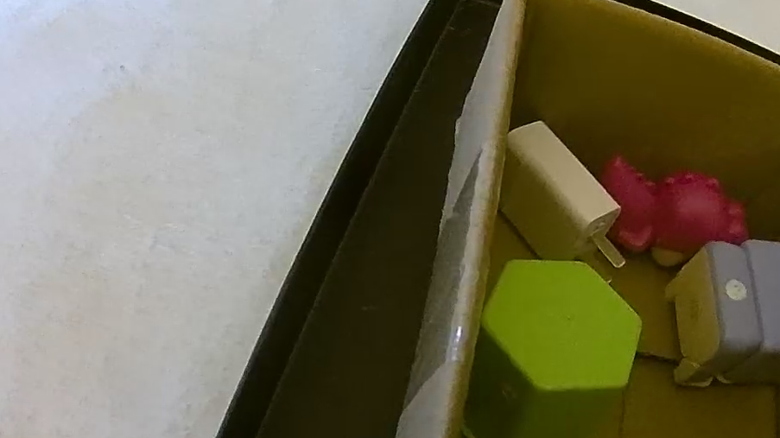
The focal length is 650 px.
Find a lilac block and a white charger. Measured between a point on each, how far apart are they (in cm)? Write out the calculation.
Lilac block: pixel (752, 307), depth ≈ 19.5 cm
White charger: pixel (558, 186), depth ≈ 20.9 cm
Offset in the image plane ≈ 7.6 cm
Depth offset = 20.9 - 19.5 = 1.4 cm
Total distance = √(offset in the image plane² + depth offset²) = √(7.6² + 1.4²) = 7.7 cm
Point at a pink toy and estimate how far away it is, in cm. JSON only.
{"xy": [679, 212], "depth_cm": 21.5}
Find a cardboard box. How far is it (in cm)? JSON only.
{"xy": [472, 216], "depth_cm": 14.3}
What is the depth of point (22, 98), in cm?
26.3
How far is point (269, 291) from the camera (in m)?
0.24
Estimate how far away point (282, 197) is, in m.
0.25
